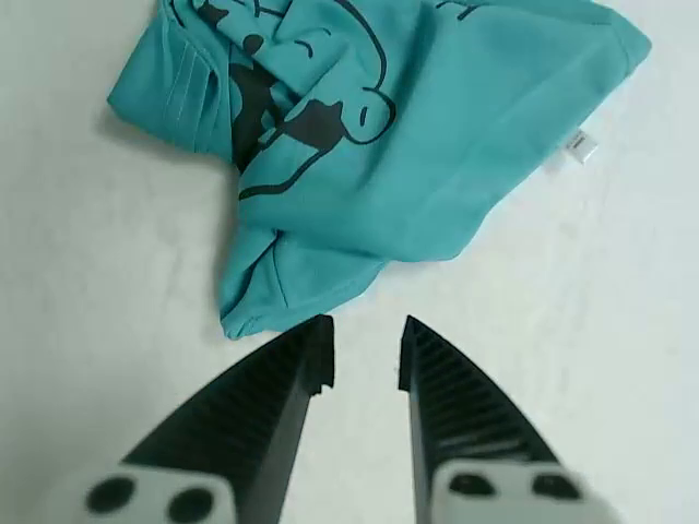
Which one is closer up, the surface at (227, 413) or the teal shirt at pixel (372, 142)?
That's the surface at (227, 413).
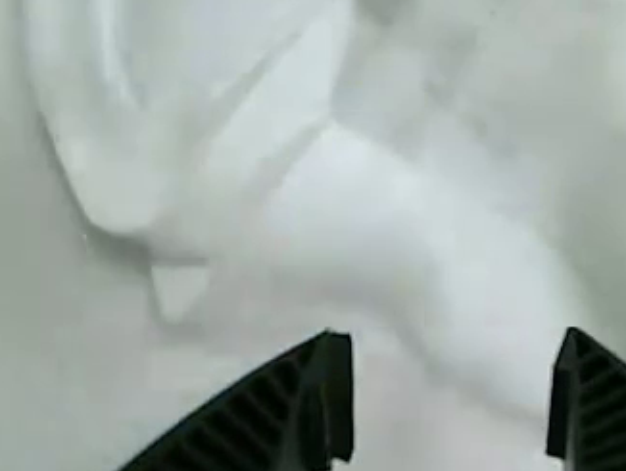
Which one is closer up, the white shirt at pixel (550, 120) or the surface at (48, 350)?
That's the white shirt at pixel (550, 120).
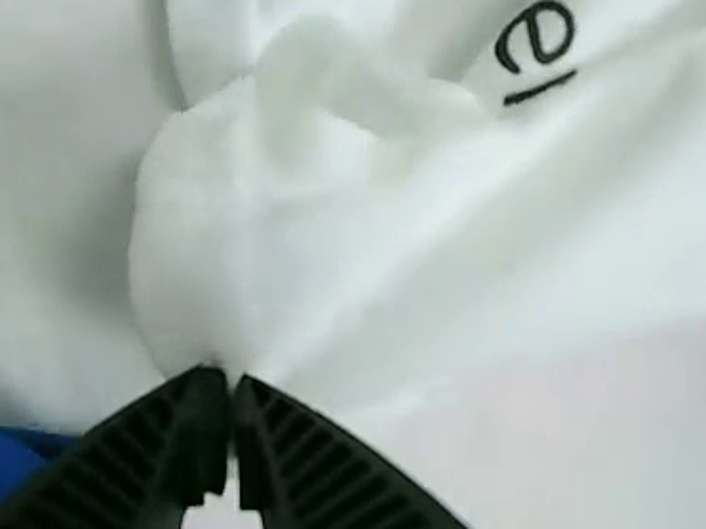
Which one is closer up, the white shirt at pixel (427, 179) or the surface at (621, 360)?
That's the white shirt at pixel (427, 179).
